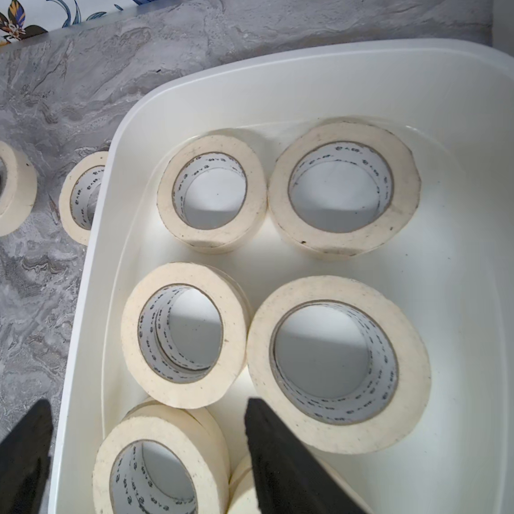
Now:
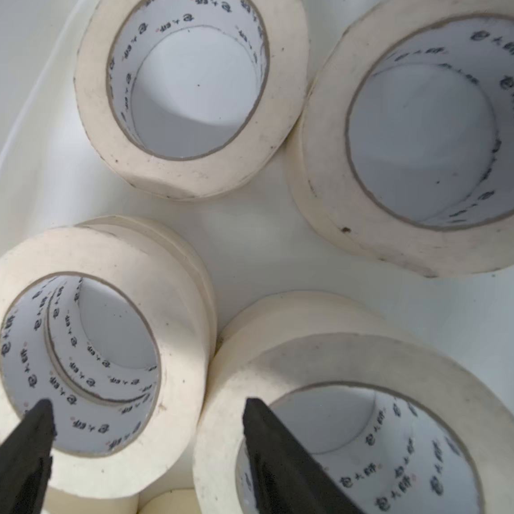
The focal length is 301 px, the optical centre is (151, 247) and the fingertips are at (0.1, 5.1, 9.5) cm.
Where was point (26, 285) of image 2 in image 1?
[149, 296]
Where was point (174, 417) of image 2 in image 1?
[233, 344]
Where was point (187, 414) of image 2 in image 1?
[239, 341]
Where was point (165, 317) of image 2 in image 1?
[219, 294]
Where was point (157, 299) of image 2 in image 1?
[214, 286]
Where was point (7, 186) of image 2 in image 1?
[126, 260]
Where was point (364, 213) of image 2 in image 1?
[310, 232]
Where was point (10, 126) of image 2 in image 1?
[127, 231]
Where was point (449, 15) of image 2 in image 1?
[318, 145]
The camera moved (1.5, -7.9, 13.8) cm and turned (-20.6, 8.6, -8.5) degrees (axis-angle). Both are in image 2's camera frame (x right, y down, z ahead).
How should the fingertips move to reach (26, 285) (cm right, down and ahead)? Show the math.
In image 1: (149, 296)
Lens distortion: small
Corrected for the turn = (149, 296) rotated by (20.6, -8.6, 8.5) degrees = (104, 182)
Shift in y = 182 - 285 = -103 px
Pixels from centre = 182 - 247 = -65 px
Depth = (focal length × move down - pixels from centre × move ahead) / shift = (301 × (-7.9) - (-65) × 13.8) / (-103) = (-2377.9 - (-897)) / (-103) = -1480.9 / (-103) = 14.4 cm
Right of the camera = (x - centre x) × depth / focal length = (26 - 151) × 14.4 / 301 = -6.0 cm
Down from the camera = (y - centre y) × depth / focal length = (285 - 247) × 14.4 / 301 = 1.8 cm
From the fingertips = (right, down, depth) - fingertips = (-6.0, 1.8, 14.4) - (0.1, 5.1, 9.5) = (-6.1, -3.3, 4.9) cm
Between the fingers? no
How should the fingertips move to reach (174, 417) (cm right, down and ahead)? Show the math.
In image 1: (233, 344)
Lens distortion: small
Corrected for the turn = (233, 344) rotated by (20.6, -8.6, 8.5) degrees = (177, 239)
Shift in y = 239 - 417 = -178 px
Pixels from centre = 239 - 247 = -8 px
Depth = (focal length × move down - pixels from centre × move ahead) / shift = (301 × (-7.9) - (-8) × 13.8) / (-178) = (-2377.9 - (-110.4)) / (-178) = -2267.5 / (-178) = 12.7 cm
Right of the camera ≈ 1.0 cm
Down from the camera ≈ 6.7 cm
From the fingertips = (right, down, depth) - fingertips = (1.0, 6.7, 12.7) - (0.1, 5.1, 9.5) = (0.9, 1.6, 3.2) cm
Between the fingers? no
